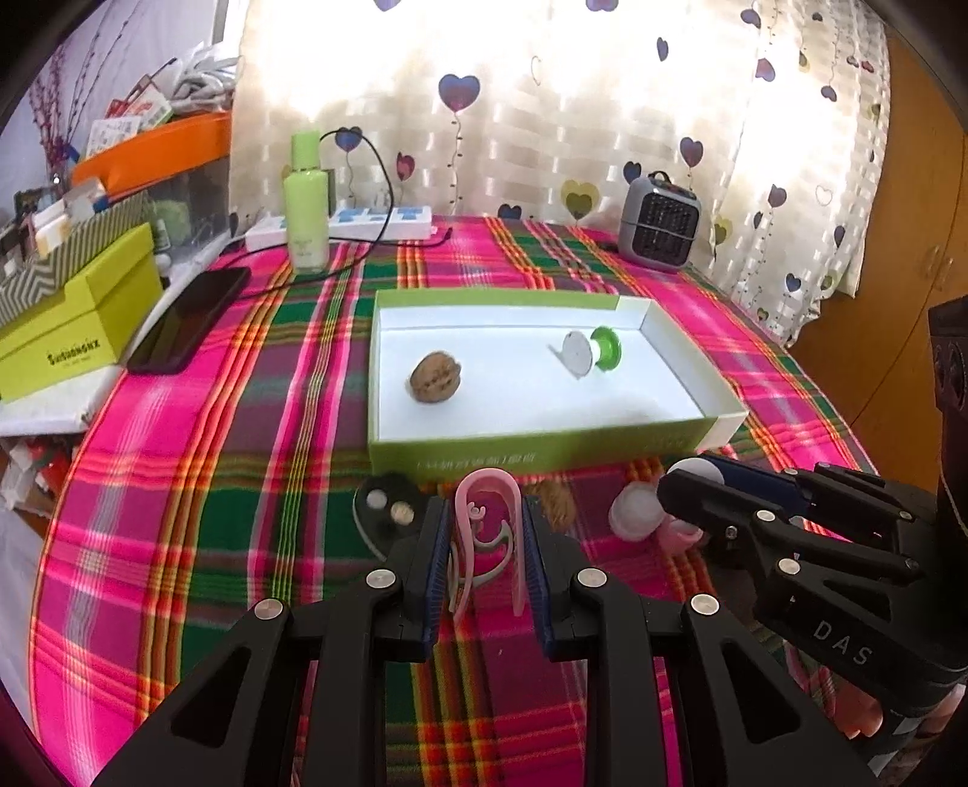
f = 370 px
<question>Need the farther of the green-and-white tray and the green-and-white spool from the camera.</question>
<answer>The green-and-white spool is more distant.</answer>
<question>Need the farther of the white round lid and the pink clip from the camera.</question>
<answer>The white round lid is more distant.</answer>
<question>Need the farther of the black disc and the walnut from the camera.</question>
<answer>The walnut is more distant.</answer>
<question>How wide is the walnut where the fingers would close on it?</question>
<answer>2.7 cm, roughly.</answer>
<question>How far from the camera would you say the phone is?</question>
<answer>Around 25.3 cm.</answer>
